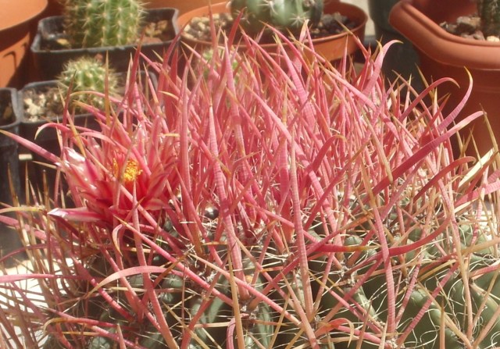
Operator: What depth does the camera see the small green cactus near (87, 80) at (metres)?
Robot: 0.603 m
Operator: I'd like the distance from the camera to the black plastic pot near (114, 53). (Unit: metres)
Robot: 0.672 m
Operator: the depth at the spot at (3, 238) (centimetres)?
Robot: 57.7 cm
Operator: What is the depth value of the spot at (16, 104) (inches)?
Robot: 24.1 in
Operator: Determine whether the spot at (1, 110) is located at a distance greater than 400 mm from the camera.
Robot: Yes
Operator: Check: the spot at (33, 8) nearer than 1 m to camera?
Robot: Yes
